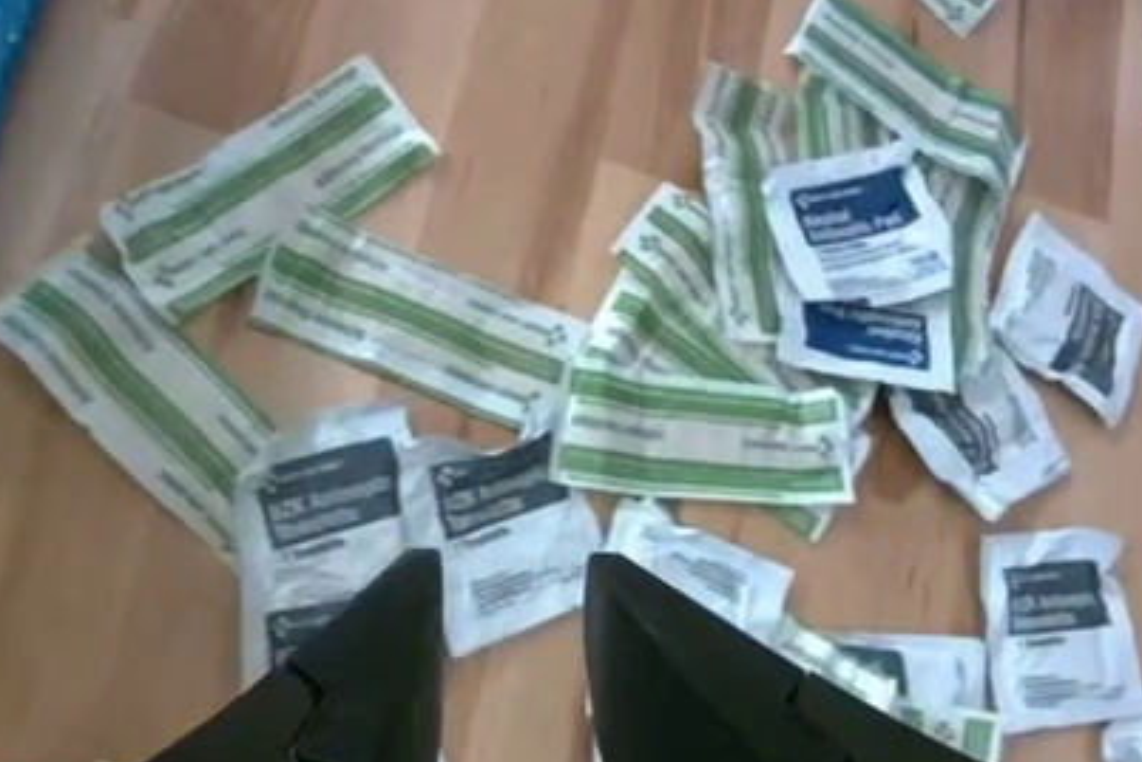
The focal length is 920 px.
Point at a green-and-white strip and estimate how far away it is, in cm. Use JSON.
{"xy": [330, 154], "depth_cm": 24.4}
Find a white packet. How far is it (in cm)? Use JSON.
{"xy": [1055, 607], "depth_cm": 26.7}
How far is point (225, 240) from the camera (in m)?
0.233
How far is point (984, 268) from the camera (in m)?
0.283
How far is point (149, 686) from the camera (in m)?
0.210
